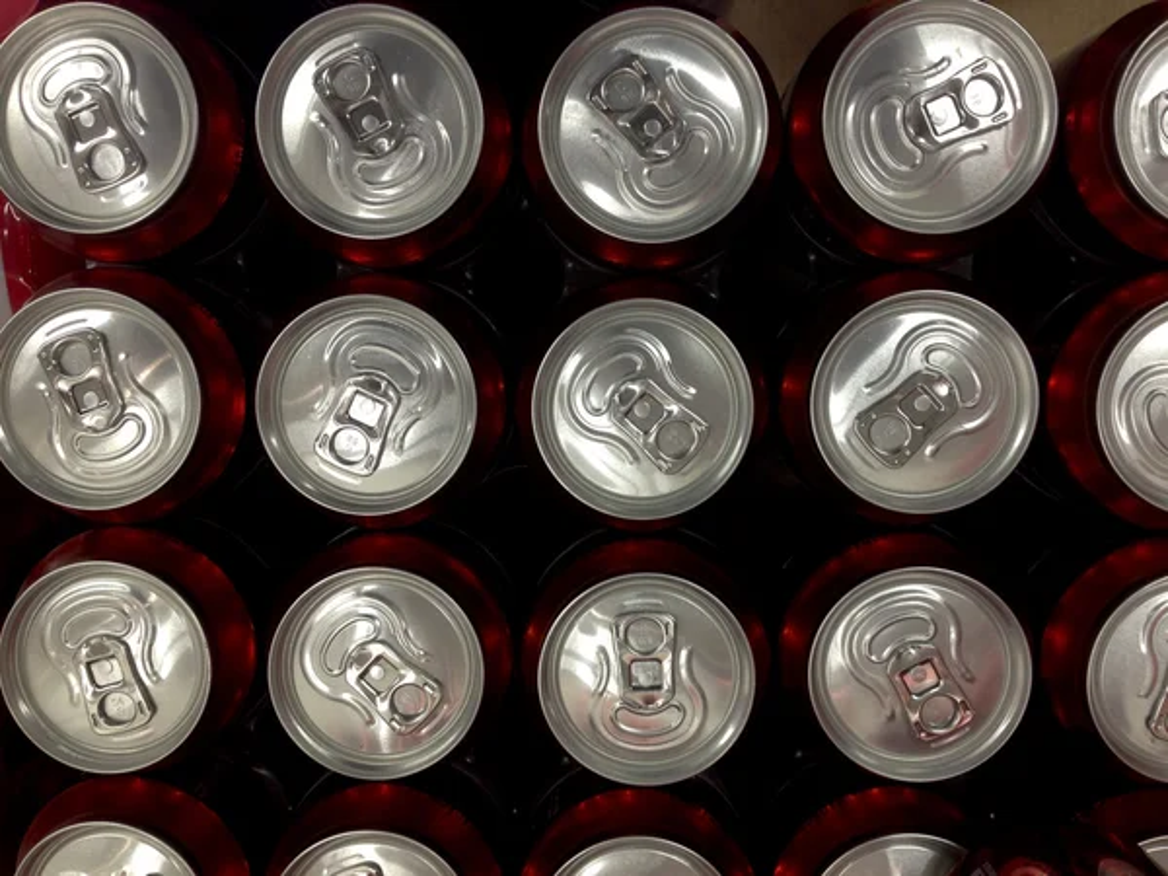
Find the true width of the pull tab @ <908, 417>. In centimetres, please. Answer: Something like 1.4 centimetres.
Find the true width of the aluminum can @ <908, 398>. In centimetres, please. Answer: Something like 6.3 centimetres.
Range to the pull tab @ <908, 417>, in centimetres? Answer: Close to 34.2 centimetres.
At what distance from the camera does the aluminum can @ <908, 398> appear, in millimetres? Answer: I'd estimate 342 millimetres.
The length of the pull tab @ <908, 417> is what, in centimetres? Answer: About 2.6 centimetres, I think.
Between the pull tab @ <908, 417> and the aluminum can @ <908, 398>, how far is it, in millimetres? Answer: Roughly 5 millimetres.
